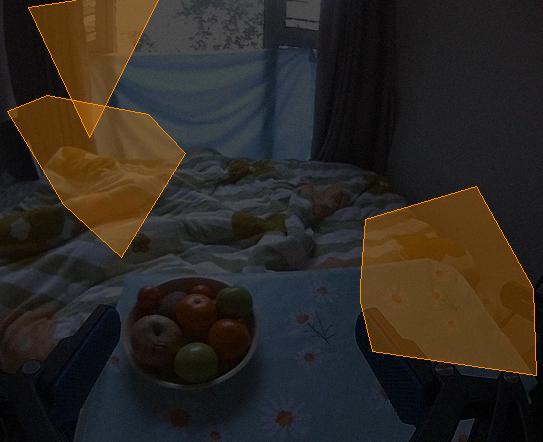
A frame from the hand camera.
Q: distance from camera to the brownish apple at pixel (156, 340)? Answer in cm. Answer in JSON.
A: {"estimate_cm": 30.3}
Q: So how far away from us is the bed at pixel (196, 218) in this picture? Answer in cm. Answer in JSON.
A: {"estimate_cm": 90.1}
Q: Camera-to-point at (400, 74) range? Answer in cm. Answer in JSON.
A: {"estimate_cm": 124.7}
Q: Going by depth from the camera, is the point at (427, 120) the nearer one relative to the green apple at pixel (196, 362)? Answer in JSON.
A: {"estimate": false}
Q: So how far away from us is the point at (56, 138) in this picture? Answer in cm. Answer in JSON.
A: {"estimate_cm": 113.1}
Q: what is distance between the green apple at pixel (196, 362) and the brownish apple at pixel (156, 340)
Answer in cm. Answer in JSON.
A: {"estimate_cm": 5.7}
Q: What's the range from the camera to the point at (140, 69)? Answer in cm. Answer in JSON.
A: {"estimate_cm": 126.7}
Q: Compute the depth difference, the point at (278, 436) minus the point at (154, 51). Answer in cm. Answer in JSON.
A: {"estimate_cm": -99.2}
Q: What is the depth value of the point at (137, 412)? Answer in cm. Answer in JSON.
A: {"estimate_cm": 26.7}
